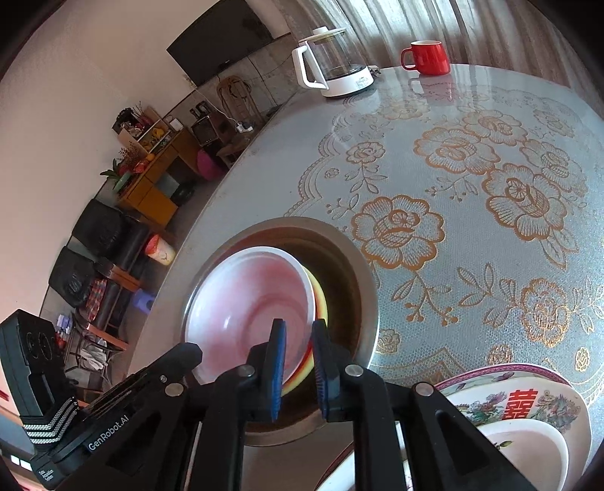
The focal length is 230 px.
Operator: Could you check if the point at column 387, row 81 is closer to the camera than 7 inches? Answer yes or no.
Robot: No
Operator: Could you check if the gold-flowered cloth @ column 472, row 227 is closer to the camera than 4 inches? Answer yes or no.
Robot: No
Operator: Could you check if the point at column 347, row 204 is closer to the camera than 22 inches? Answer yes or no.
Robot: Yes
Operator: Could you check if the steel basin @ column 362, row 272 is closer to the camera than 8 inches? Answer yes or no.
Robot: Yes
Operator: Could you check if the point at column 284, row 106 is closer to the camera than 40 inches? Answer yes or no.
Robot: Yes
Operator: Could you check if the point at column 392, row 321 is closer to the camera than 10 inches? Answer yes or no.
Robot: Yes
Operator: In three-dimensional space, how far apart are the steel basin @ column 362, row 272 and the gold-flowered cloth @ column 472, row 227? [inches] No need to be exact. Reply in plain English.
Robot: The vector from the steel basin @ column 362, row 272 to the gold-flowered cloth @ column 472, row 227 has a length of 5 inches.
